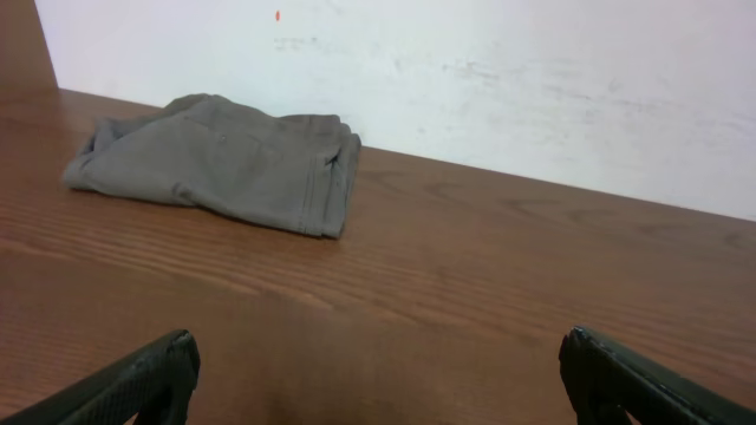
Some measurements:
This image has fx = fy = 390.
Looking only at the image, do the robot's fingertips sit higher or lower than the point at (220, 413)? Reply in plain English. In the image, the robot's fingertips appear higher than the point at (220, 413).
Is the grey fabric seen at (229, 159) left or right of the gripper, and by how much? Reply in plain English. Looks like 17.1 cm left.
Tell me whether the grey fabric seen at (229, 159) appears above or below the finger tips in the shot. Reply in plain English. The grey fabric seen at (229, 159) appears above the finger tips in the shot.
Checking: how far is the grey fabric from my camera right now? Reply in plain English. The grey fabric sits about 43.2 cm away.
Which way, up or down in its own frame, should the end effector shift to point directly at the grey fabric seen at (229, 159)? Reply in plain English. It's down in the gripper's frame.
